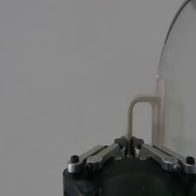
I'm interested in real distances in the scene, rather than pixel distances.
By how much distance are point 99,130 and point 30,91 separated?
244 mm

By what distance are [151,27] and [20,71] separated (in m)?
0.418

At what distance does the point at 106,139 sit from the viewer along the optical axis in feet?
1.740

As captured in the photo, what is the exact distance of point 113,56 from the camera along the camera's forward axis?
51.6cm

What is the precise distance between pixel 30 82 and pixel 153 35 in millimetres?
397

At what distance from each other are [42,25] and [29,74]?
0.151 m

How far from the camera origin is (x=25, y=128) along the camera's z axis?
0.571 m

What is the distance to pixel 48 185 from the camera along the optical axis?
0.568 meters

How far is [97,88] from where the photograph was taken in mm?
528

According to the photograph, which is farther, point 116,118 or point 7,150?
point 7,150

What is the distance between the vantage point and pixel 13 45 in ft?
1.857

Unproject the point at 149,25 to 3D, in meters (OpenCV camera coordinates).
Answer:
(0.152, -0.212, 0.501)

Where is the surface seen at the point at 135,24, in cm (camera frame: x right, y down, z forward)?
(11.3, -21.5, 50.6)

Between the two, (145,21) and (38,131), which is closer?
(145,21)

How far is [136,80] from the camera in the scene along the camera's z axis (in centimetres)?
51.0

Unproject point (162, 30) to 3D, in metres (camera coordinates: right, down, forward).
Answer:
(0.191, -0.198, 0.497)

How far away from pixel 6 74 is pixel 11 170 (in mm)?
300

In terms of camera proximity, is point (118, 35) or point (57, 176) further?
point (57, 176)

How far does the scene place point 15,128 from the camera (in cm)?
57.6

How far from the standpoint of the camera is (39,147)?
0.564 m

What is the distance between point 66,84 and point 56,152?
0.690 feet
